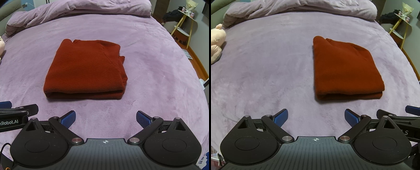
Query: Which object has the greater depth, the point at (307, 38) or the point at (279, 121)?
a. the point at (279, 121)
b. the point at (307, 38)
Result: b
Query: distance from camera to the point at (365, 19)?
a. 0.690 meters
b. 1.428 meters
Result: a
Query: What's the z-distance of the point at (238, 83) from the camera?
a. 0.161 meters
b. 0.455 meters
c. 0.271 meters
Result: c
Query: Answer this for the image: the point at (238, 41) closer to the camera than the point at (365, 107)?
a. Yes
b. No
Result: b
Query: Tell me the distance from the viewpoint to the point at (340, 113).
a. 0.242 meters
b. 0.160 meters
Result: a
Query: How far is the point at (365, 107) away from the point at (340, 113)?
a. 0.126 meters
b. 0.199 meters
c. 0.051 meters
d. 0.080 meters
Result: d
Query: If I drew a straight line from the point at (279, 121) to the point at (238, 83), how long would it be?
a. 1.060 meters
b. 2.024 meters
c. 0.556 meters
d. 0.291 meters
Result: d
